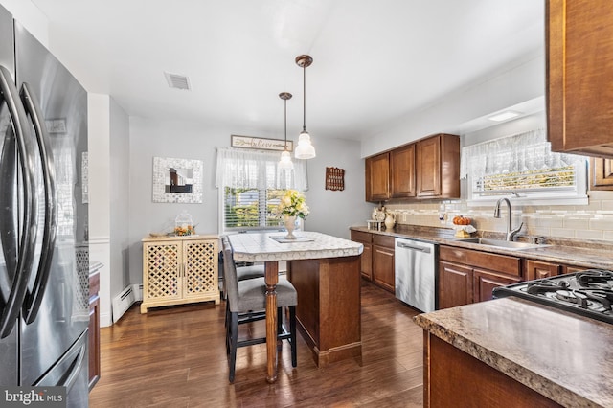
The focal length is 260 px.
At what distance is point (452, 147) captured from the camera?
3289 mm

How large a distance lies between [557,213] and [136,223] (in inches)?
188

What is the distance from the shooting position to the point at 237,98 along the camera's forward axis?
303cm

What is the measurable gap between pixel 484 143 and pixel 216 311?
372 centimetres

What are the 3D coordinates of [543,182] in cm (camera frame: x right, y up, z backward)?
(233, 21, -259)

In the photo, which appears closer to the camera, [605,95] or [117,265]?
[605,95]

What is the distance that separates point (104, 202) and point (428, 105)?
12.8ft

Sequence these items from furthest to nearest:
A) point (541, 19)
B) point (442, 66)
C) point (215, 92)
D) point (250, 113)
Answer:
point (250, 113), point (215, 92), point (442, 66), point (541, 19)

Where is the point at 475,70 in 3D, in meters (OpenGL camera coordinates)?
(1.56, 1.23, -2.43)

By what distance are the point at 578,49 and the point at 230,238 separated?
103 inches

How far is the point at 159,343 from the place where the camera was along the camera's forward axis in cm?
244

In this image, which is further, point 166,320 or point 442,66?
point 166,320

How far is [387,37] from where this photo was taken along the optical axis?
6.44 ft

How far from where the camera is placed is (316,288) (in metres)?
2.12

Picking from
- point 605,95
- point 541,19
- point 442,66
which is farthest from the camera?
point 442,66

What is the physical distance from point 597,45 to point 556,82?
8cm

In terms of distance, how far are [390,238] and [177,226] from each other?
296 cm

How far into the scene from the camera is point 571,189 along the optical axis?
7.88 ft

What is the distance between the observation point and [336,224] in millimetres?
4723

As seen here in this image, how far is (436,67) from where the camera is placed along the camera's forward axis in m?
2.38

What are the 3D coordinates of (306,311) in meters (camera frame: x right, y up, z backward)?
(0.00, -0.99, -2.41)

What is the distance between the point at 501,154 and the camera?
2.91 m

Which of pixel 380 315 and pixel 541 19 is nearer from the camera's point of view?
pixel 541 19
